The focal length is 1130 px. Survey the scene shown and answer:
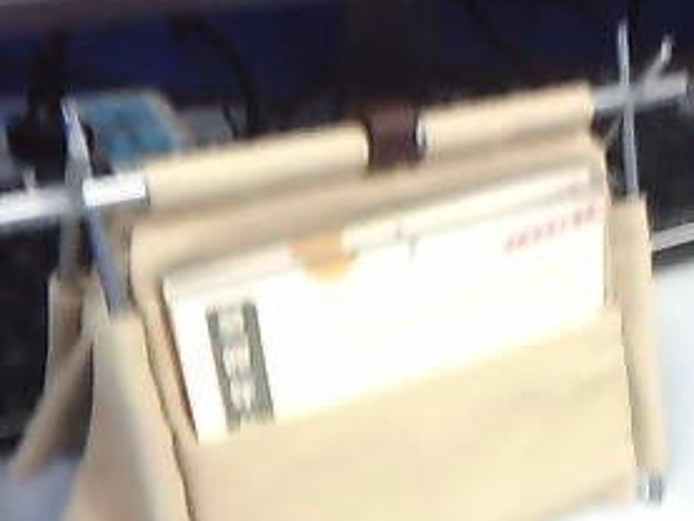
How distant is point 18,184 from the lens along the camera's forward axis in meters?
0.533

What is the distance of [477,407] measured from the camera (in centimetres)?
38.2

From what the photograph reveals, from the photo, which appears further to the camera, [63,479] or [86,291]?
[63,479]

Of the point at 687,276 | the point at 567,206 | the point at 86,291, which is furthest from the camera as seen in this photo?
the point at 687,276

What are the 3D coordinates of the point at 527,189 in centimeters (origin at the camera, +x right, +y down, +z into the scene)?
(6.1, -2.4, 38.5)

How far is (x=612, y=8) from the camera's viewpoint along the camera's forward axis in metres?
0.758

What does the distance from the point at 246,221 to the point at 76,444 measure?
101mm

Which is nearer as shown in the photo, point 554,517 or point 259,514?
point 259,514

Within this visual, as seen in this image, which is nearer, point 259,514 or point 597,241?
point 259,514

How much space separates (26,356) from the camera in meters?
0.446

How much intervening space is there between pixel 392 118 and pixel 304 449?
105 mm

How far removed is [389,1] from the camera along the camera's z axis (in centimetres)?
62.5

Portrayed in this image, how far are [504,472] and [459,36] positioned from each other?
0.375m

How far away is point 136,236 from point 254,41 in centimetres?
38.1

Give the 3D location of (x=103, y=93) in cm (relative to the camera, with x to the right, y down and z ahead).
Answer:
(-12.9, -8.8, 64.3)

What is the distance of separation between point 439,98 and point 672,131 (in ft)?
0.429

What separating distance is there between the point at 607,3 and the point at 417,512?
0.478 meters

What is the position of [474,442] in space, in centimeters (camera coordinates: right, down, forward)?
(4.3, 6.2, 38.4)

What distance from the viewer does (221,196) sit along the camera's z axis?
1.070ft

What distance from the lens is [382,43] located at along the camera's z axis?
0.636 m

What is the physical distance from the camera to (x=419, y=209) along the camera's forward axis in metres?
0.364

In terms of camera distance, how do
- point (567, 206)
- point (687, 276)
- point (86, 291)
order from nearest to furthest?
point (86, 291) → point (567, 206) → point (687, 276)

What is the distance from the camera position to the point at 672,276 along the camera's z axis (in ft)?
1.908
